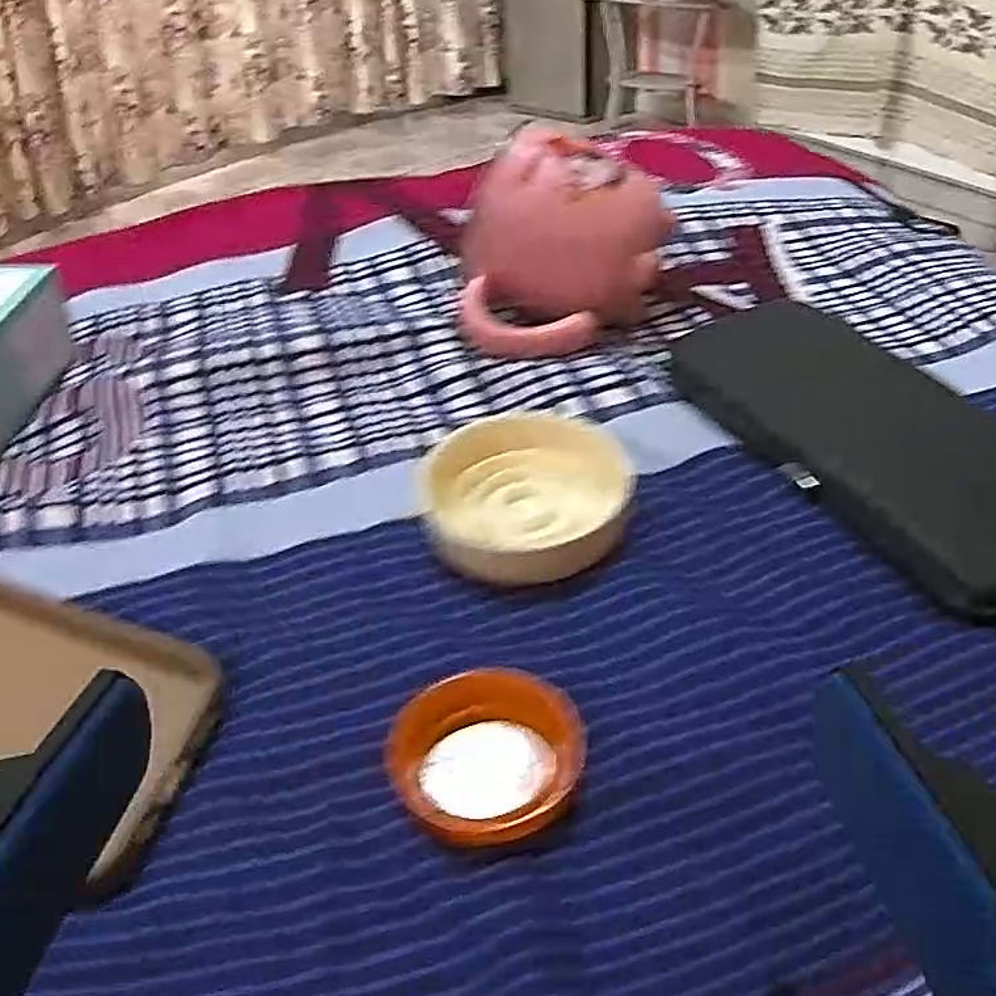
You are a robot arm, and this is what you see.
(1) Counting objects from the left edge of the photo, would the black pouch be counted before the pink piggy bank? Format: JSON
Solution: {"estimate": "no"}
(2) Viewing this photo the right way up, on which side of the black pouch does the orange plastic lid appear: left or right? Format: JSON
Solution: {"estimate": "left"}
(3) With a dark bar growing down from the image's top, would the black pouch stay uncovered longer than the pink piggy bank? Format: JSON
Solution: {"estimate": "yes"}
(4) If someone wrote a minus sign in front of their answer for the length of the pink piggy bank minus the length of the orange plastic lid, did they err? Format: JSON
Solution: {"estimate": "yes"}
